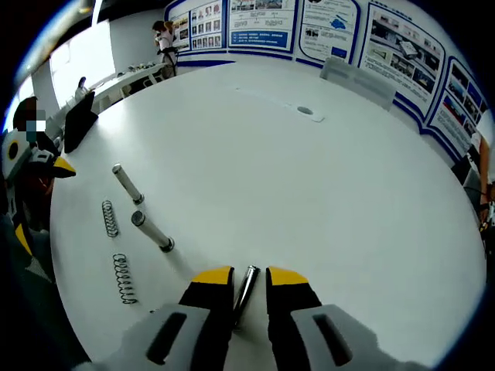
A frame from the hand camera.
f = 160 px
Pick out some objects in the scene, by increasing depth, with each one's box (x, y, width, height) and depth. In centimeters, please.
metal cylinder rod: [131, 211, 44, 42], 9.6 cm
metal cylinder rod: [234, 265, 26, 64], 11.8 cm
metal cylinder rod: [112, 164, 32, 41], 16.5 cm
grey chair: [320, 58, 76, 53], 62.1 cm
grey chair: [143, 71, 21, 16], 148.0 cm

